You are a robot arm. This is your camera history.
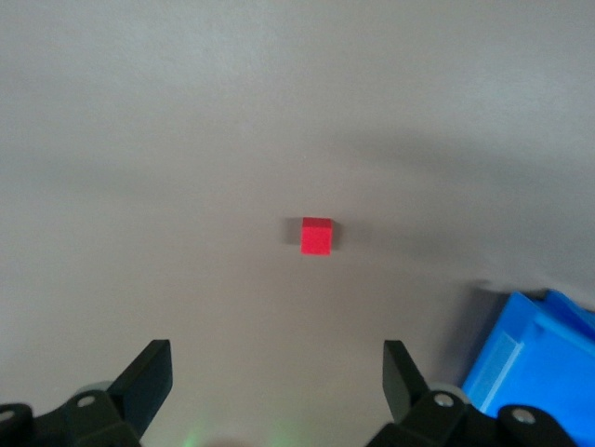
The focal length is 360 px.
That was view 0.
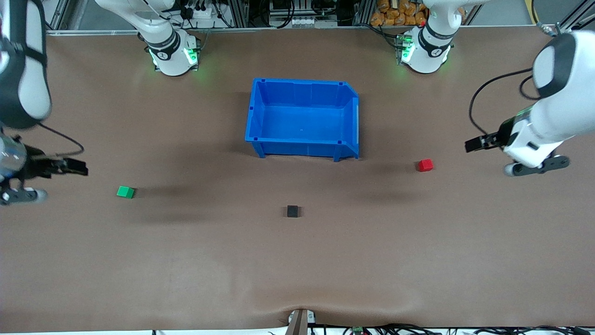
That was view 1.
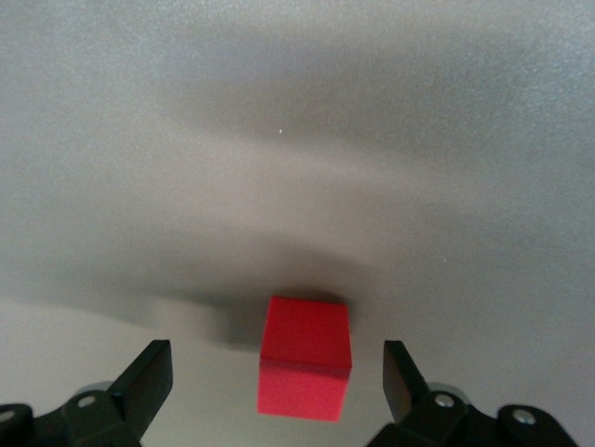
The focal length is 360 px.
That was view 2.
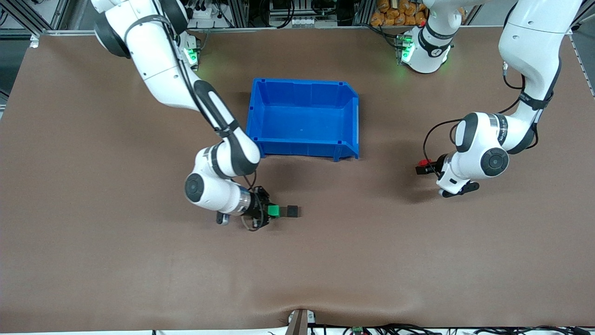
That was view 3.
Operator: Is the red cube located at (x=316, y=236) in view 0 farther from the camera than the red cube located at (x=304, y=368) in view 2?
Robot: yep
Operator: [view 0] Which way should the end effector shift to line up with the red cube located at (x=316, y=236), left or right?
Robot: right
